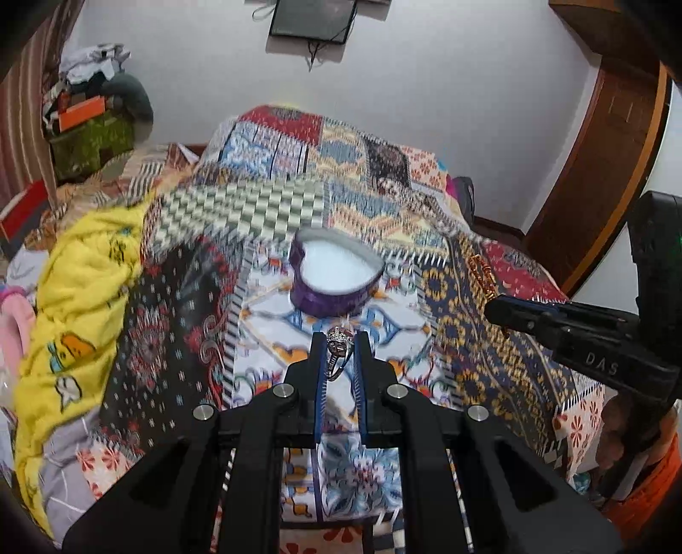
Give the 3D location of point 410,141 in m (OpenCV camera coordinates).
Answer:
(0.424, -0.827, 1.436)

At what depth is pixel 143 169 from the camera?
69.4 cm

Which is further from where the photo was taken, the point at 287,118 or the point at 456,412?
the point at 287,118

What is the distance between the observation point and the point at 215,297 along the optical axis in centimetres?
22.9

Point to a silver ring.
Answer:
(338, 347)

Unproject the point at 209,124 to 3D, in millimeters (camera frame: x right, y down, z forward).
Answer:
(-783, -887, 1214)

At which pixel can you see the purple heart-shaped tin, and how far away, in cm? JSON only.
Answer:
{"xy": [335, 279], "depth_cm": 25.0}

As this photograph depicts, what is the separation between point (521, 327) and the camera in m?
0.13

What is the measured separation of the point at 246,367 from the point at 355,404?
0.289 ft

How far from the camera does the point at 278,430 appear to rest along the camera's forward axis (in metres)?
0.07

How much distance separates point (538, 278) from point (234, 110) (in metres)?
1.58

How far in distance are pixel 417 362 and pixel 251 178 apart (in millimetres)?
476

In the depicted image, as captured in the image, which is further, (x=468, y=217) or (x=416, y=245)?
(x=468, y=217)

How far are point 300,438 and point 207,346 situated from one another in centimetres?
17.2

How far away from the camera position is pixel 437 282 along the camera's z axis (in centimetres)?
32.2

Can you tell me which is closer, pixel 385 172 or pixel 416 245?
pixel 416 245

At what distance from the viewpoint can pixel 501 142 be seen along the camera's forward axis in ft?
4.63

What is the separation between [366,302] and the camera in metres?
0.27

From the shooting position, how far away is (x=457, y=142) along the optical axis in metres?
1.44
